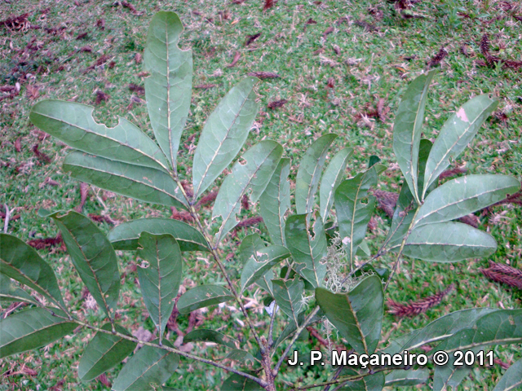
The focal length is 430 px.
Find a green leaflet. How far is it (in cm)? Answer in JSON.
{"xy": [168, 81], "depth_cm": 27.0}
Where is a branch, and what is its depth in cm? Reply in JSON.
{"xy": [218, 261], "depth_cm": 29.0}
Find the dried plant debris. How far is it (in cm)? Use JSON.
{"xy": [417, 305], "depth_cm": 45.5}
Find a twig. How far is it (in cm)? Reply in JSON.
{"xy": [162, 348], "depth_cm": 27.4}
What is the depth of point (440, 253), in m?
0.305
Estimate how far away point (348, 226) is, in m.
0.298
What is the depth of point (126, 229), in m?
0.283
